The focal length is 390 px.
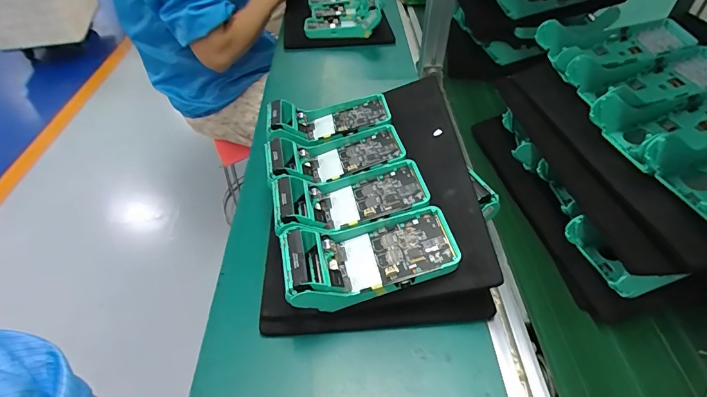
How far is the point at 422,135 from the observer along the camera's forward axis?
50.4cm

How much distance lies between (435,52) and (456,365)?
21.69 inches

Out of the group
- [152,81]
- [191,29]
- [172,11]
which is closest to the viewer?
[172,11]

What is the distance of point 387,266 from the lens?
0.398m

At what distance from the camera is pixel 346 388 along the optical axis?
0.373m

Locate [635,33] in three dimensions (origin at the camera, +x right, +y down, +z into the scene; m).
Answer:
(0.388, -0.226, 0.530)

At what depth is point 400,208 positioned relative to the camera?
0.431m

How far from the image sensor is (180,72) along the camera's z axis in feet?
2.994

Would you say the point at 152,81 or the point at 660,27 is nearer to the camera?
the point at 660,27

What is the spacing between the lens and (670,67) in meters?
0.472

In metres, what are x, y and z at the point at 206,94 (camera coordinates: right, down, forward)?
(-0.365, -0.258, 0.959)

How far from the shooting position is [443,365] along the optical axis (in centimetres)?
38.2

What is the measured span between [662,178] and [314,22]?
770mm

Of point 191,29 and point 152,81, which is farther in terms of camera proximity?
point 152,81

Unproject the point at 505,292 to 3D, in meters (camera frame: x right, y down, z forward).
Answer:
(0.170, 0.105, 0.433)

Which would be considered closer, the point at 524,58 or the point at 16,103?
the point at 524,58

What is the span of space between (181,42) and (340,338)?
70.7 centimetres

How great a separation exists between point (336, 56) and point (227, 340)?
673 mm

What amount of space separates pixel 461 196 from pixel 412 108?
16.4 cm

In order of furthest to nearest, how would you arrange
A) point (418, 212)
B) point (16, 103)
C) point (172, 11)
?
point (16, 103) > point (172, 11) > point (418, 212)

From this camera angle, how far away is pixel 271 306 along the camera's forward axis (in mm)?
405

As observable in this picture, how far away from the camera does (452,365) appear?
1.252 feet

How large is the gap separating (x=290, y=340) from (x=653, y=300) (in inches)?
14.78
